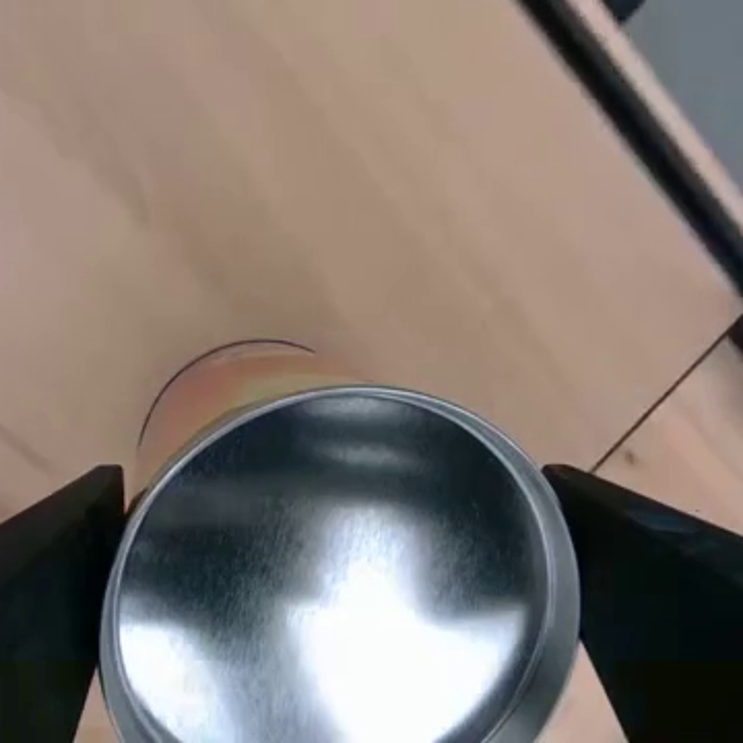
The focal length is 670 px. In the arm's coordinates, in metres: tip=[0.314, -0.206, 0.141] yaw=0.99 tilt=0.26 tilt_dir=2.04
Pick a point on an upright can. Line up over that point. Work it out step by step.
Upright can: at (333, 568)
Going straight down, the gripper lands at: (343, 489)
Gap right in the picture ≈ -0.006 m
Gap up in the picture ≈ -0.006 m
Picture right, in the arm's axes = (cos(yaw), sin(yaw)) = (cos(0.99), sin(0.99)) = (0.549, 0.836)
Picture up, in the arm's axes = (-sin(yaw), cos(yaw)) = (-0.836, 0.549)
Move = gap right × picture right + gap up × picture up = -0.006 × (0.549, 0.836) + (-0.006) × (-0.836, 0.549) = (0.002, -0.008) m
Target = tip + move = (0.314, -0.206) + (0.002, -0.008) = (0.316, -0.214) m
Length of the move = √(0.002² + (-0.008)²) = 0.008 m
Lined up before moving (within 0.02 m)? 0.008 < 0.02, so yes
